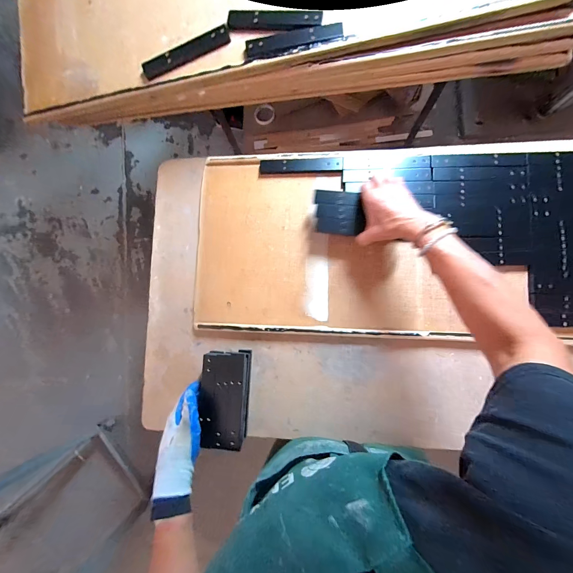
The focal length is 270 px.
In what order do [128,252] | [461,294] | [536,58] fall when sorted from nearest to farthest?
[461,294]
[536,58]
[128,252]

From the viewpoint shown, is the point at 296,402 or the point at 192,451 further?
the point at 296,402

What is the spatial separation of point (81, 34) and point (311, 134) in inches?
34.18

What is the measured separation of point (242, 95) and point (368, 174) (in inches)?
12.74

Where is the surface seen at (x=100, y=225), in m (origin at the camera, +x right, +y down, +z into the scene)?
(-1.135, -0.370, 1.622)

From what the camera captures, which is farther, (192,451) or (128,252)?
(128,252)

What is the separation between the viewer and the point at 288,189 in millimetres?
615

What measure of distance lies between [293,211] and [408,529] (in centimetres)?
54.6

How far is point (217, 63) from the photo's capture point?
531 millimetres

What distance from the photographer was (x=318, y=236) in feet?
1.939

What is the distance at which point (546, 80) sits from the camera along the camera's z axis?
112.2 cm

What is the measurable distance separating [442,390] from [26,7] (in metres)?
1.252

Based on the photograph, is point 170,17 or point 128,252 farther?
point 128,252

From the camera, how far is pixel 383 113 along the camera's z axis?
1143 millimetres

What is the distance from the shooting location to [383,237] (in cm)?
46.6

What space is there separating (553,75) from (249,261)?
5.011ft

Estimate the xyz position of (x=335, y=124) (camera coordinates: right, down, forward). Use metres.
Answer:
(0.220, -0.736, 1.204)

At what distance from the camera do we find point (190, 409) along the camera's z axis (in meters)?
0.507

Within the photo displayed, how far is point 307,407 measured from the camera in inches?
22.71

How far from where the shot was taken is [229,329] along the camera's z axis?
0.586 metres

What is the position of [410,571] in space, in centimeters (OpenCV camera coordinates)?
(7.5, 17.3, 16.1)

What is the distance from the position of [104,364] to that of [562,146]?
2112mm

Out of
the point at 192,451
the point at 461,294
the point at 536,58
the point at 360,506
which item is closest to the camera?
the point at 360,506
